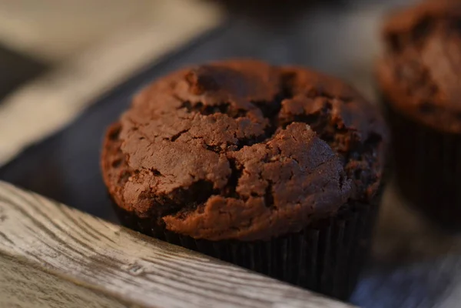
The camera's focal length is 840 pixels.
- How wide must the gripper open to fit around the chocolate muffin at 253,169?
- 7.3cm
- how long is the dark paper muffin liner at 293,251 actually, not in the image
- 6.5cm
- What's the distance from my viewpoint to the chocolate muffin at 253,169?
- 21.0cm
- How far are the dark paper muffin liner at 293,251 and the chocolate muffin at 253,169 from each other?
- 2.6cm
